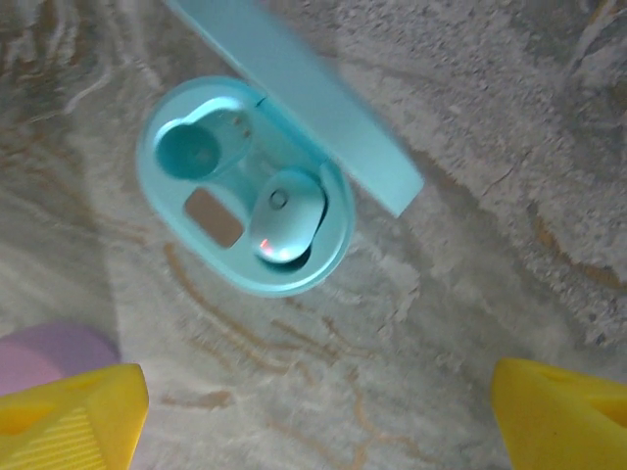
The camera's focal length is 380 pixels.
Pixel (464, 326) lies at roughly 4.3 in from the camera.
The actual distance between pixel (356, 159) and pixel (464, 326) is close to 2.9 in.
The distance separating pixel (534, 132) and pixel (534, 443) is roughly 2.9 in.
